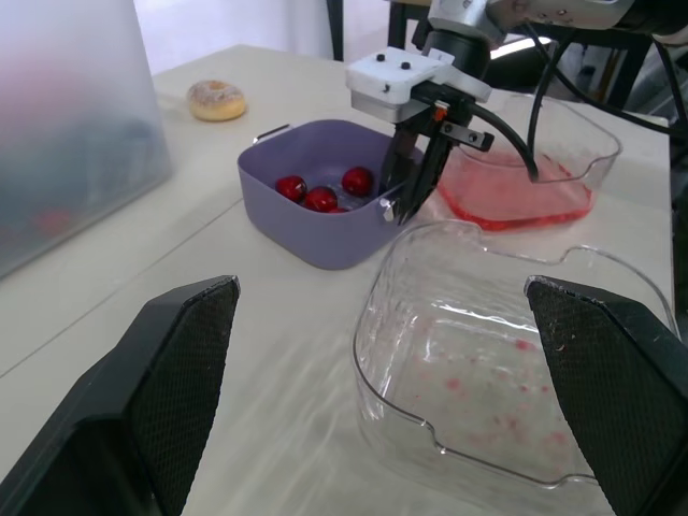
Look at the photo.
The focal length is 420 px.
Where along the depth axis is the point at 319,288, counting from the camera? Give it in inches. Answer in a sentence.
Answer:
The range from the camera to the point at 319,288 is 13.2 in.
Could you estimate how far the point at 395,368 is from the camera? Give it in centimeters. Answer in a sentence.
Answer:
The point at 395,368 has a depth from the camera of 28.1 cm.
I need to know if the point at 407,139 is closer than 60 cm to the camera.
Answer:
Yes.
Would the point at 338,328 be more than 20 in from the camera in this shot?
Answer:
No.
